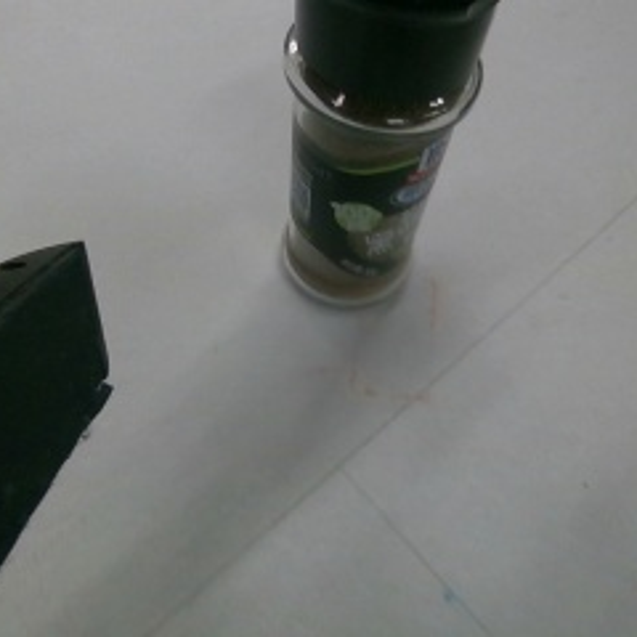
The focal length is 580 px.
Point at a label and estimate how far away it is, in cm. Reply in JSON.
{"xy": [356, 205], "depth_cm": 13.9}
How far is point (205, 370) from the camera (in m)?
0.17
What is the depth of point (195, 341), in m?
0.17
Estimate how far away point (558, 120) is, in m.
0.23
